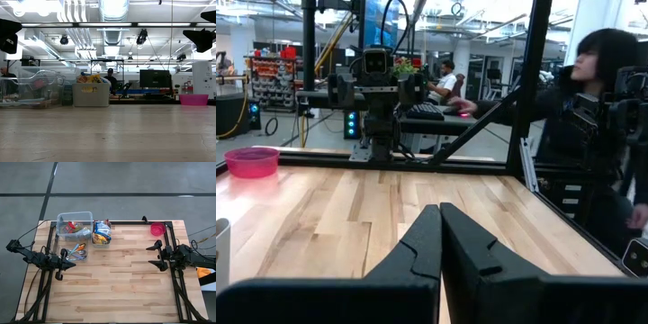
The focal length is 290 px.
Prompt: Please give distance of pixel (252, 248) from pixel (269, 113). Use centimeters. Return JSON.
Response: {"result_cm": 541.8}

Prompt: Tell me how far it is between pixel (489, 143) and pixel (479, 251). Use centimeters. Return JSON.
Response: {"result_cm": 366.1}

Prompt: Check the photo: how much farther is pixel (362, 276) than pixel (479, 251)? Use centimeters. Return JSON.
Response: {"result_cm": 29.1}

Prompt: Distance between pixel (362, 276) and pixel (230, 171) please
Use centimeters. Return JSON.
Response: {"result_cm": 47.8}

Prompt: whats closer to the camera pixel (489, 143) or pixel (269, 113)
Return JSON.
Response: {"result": "pixel (489, 143)"}

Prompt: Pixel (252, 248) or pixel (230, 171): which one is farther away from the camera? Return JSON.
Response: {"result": "pixel (230, 171)"}

